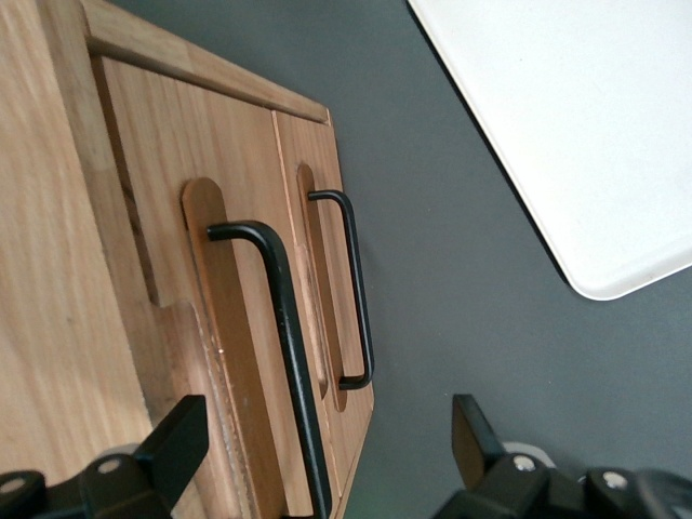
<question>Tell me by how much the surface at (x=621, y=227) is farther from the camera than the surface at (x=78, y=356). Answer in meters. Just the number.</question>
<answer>0.261</answer>
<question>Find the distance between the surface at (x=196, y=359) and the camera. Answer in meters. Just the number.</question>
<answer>0.172</answer>
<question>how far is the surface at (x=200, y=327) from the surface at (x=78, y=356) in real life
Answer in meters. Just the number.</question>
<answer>0.046</answer>
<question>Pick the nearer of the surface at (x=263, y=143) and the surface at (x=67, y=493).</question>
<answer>surface at (x=67, y=493)</answer>
